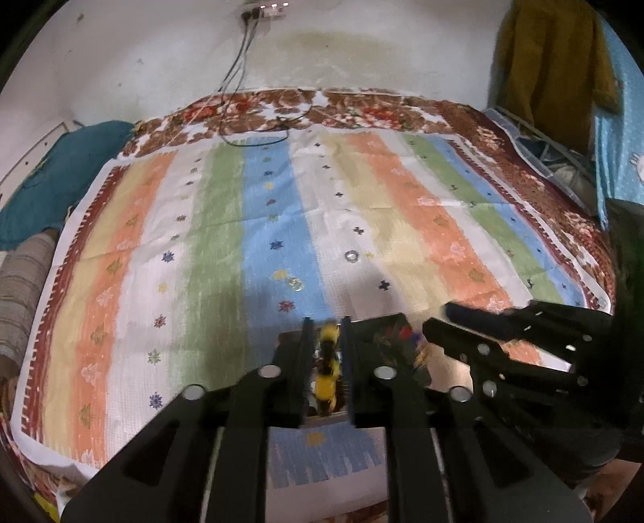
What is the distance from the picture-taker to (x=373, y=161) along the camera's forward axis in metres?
0.595

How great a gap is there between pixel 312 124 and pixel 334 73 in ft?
1.096

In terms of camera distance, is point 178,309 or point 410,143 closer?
point 178,309

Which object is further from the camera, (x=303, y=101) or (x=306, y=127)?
(x=303, y=101)

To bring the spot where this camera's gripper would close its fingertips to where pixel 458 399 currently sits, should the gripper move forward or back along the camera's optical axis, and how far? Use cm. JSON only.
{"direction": "back", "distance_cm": 7.1}

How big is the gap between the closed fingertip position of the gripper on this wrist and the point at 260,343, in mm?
186

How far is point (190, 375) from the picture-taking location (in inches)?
9.58

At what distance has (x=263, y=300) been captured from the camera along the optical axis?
328 mm

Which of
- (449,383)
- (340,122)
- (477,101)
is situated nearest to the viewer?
(449,383)

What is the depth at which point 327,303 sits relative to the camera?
0.333m

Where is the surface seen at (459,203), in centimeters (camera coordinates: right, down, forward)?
(31.8, -14.8, 51.7)

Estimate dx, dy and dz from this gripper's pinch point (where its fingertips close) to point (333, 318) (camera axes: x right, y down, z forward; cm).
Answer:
(1.0, 3.4, 19.0)

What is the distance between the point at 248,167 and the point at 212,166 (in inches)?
3.95

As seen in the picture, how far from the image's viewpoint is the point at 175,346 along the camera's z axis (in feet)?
0.862

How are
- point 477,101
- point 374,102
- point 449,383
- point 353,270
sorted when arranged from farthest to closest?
point 477,101 → point 374,102 → point 353,270 → point 449,383

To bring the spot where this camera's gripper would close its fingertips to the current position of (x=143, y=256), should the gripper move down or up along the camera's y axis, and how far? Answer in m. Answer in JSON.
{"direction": "up", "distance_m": 0.051}

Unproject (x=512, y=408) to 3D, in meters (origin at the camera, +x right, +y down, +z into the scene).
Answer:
(0.075, 0.058, 0.065)

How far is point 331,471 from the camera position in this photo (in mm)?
187

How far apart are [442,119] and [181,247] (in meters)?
1.052

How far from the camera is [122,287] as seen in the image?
306 mm

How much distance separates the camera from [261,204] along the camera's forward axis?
0.453 meters

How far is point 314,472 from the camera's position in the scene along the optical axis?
18.6 cm

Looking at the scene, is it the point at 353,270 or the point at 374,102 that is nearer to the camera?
the point at 353,270

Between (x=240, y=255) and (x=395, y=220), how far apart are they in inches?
11.09

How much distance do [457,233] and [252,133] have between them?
25.24 inches

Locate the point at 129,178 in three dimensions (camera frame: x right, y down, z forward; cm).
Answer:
(-56.1, -24.8, 50.7)

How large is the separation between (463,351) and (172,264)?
1.316 ft
